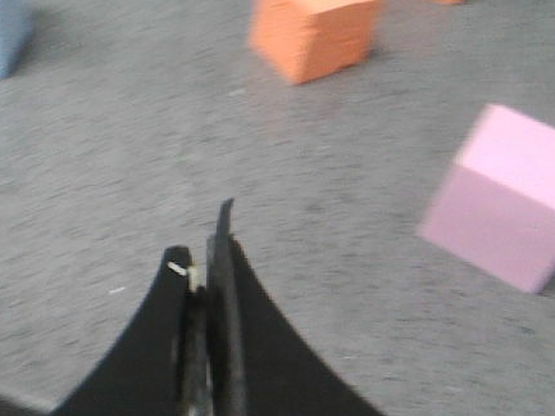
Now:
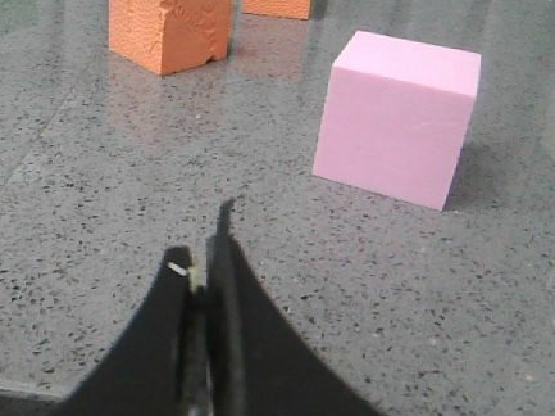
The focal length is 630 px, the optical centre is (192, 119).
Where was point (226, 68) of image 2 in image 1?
[360, 77]
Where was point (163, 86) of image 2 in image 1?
[296, 100]
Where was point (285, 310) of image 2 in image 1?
[369, 388]
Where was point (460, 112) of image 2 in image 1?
out of view
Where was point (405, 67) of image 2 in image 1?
[526, 173]
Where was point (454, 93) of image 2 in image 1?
out of view
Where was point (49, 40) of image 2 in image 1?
[196, 24]
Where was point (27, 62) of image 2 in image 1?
[177, 56]
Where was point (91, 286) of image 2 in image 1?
hidden
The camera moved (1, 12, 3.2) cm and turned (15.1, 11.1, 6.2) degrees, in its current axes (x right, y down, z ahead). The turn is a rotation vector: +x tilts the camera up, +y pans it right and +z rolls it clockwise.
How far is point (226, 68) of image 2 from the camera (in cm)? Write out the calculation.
Match in image 1: (360, 77)
Lens distortion: small
Without the rotation = (360, 77) rotated by (-15.1, -11.1, -6.2) degrees = (239, 232)
Shift in y = 232 − 68 = 164 px
Pixels from centre = 232 − 119 = 113 px
Depth = (focal length × move down − pixels from centre × move ahead) / shift = (630 × 12 − 113 × 3.2) / 164 = (7560 − 361.6) / 164 = 7198.4 / 164 = 43.9 cm
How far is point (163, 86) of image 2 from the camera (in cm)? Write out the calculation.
Match in image 1: (296, 100)
Lens distortion: small
Without the rotation = (296, 100) rotated by (-15.1, -11.1, -6.2) degrees = (180, 263)
Shift in y = 263 − 86 = 177 px
Pixels from centre = 263 − 119 = 144 px
Depth = (focal length × move down − pixels from centre × move ahead) / shift = (630 × 12 − 144 × 3.2) / 177 = (7560 − 460.8) / 177 = 7099.2 / 177 = 40.1 cm
